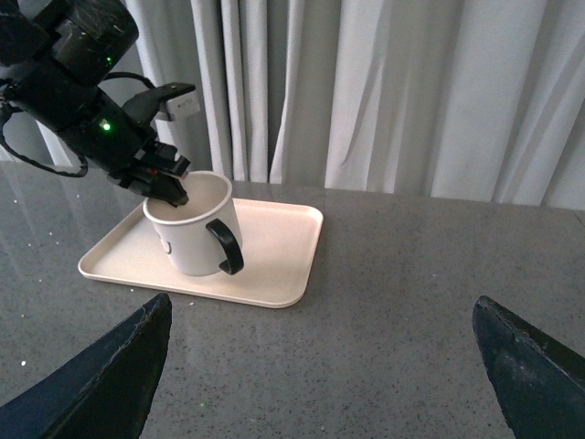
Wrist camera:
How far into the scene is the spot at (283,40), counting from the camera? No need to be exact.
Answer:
Approximately 556 mm.
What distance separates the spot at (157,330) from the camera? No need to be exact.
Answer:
Approximately 89 mm.
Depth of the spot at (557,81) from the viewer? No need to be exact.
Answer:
Approximately 484 mm.
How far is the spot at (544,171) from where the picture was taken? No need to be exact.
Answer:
Approximately 560 mm.
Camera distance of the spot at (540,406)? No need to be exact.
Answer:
Approximately 76 mm.
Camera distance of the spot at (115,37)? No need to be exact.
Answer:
Approximately 289 mm.
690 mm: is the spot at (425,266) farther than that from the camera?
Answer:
No.
